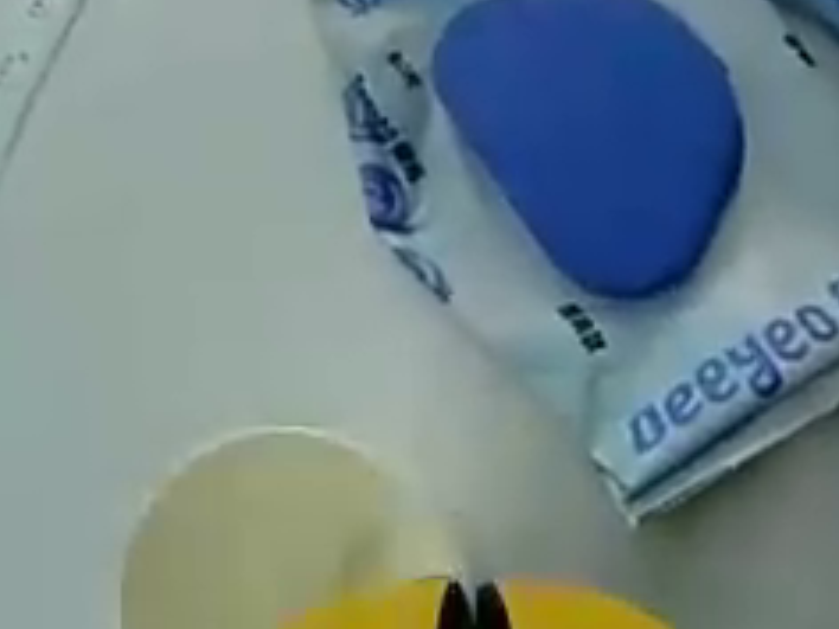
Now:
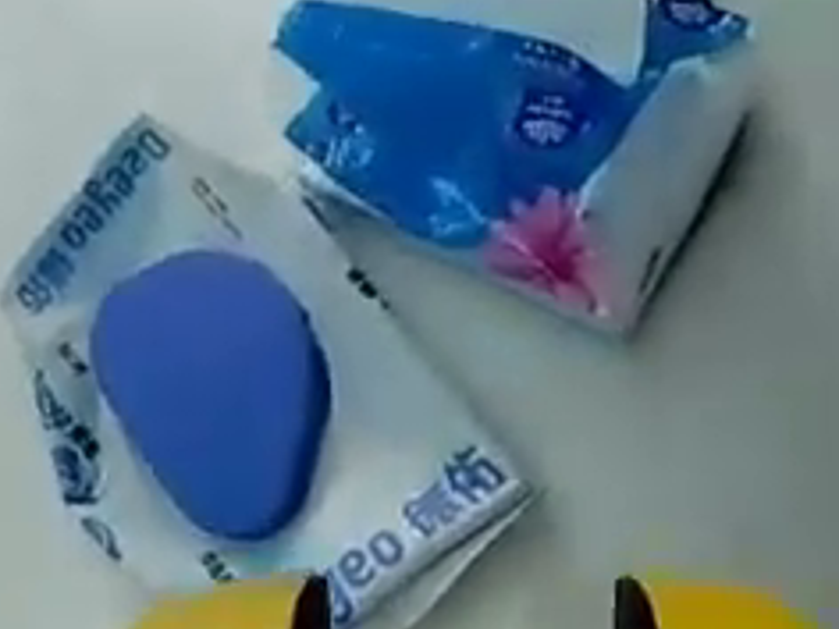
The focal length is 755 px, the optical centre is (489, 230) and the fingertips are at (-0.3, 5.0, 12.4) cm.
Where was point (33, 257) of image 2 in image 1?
out of view
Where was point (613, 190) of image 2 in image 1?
out of view
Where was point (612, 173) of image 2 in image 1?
out of view
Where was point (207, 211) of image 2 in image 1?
out of view
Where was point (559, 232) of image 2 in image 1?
out of view
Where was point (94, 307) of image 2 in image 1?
[442, 19]
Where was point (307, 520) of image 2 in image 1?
[706, 285]
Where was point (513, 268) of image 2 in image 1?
out of view
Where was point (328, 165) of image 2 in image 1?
out of view
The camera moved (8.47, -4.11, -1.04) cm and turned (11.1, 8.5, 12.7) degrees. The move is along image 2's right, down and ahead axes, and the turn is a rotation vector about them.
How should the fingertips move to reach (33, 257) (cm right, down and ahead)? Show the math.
Same point in image 1: out of view, so can't triangulate
Depth by eye ~ 25.8 cm
Right of the camera ~ -17.9 cm
Down from the camera ~ 1.1 cm
Offset = (right, down, depth) - fingertips = (-17.9, 1.1, 25.8) - (-0.3, 5.0, 12.4) = (-17.6, -3.9, 13.4) cm
Between the fingers? no
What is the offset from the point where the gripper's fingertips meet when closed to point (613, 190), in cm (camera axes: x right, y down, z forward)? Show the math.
Same point in image 1: out of view, so can't triangulate
Depth by eye ~ 18.1 cm
Right of the camera = (x - centre x) * depth / focal length = (613 - 489) * 18.1 / 755 = 3.0 cm
Down from the camera = (y - centre y) * depth / focal length = (190 - 230) * 18.1 / 755 = -1.0 cm
Offset = (right, down, depth) - fingertips = (3.0, -1.0, 18.1) - (-0.3, 5.0, 12.4) = (3.3, -6.0, 5.7) cm
Between the fingers? no
